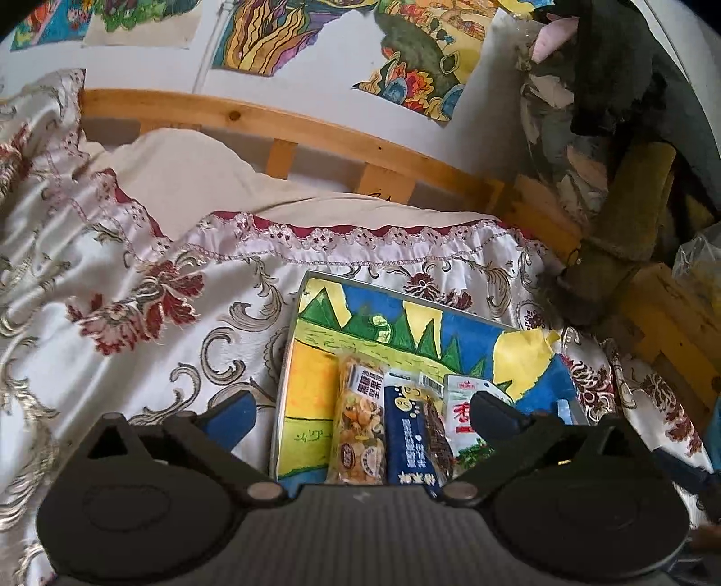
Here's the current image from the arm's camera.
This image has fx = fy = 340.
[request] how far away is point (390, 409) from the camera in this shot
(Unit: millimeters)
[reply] Approximately 284 mm.
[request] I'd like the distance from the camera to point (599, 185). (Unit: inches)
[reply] Point (599, 185) sits about 18 in away.
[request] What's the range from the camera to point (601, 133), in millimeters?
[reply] The camera is 375 mm from point (601, 133).
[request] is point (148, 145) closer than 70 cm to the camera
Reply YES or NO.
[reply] YES
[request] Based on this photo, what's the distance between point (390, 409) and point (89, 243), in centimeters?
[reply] Looks like 36 cm.
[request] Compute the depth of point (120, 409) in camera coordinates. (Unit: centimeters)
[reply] Point (120, 409) sits about 20 cm away.
